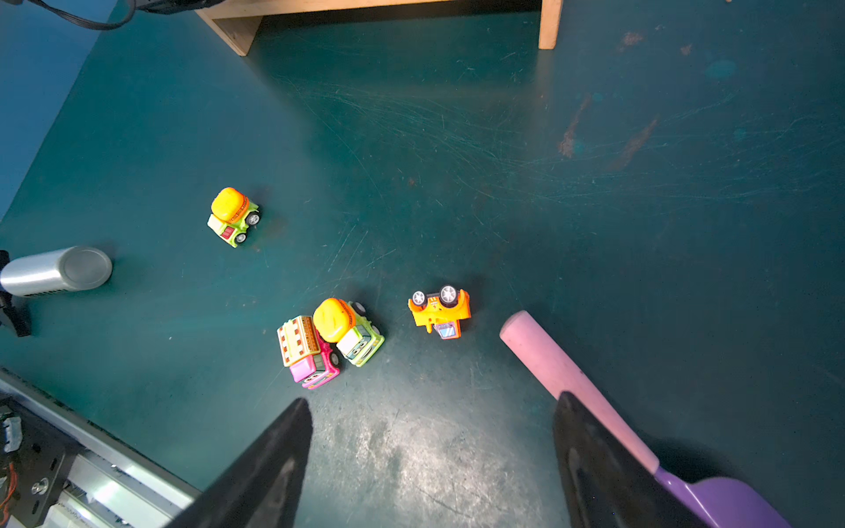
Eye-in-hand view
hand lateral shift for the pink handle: 6.8 cm to the right
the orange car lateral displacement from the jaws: 1.2 cm to the right
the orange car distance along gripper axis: 10.7 cm
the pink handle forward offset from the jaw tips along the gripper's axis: 8.7 cm
